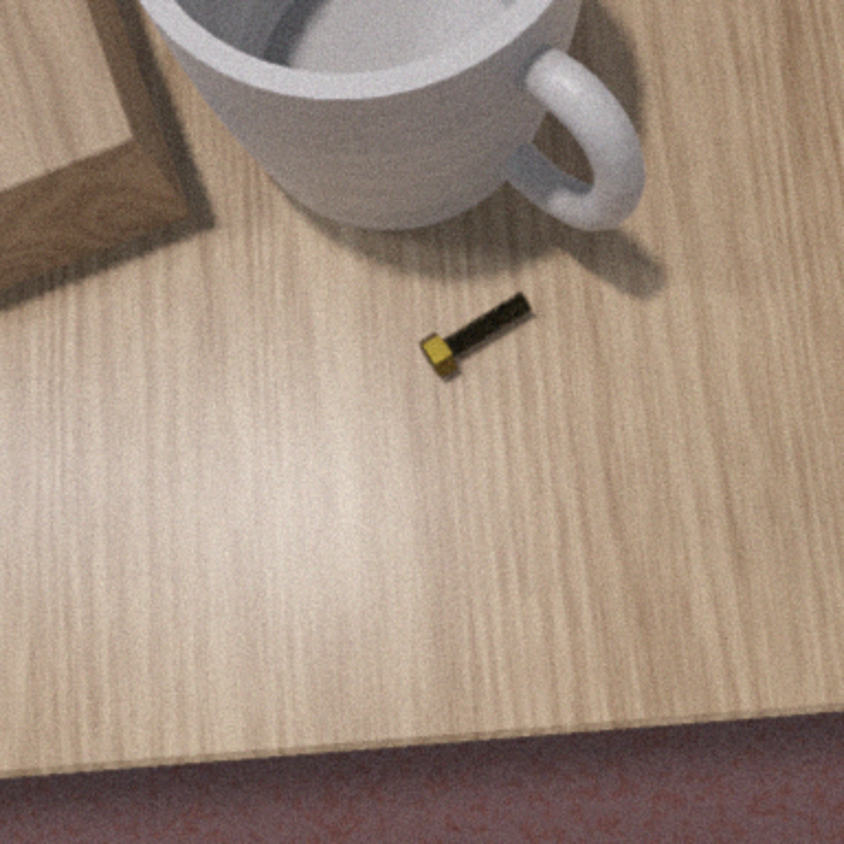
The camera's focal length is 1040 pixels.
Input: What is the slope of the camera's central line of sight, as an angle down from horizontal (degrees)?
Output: 78 deg
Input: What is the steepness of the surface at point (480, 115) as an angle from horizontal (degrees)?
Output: 87 deg
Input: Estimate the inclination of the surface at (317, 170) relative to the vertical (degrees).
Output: 5 deg
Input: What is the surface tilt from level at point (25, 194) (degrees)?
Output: 89 deg
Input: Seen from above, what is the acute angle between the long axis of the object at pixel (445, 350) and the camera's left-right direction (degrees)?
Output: 32 deg
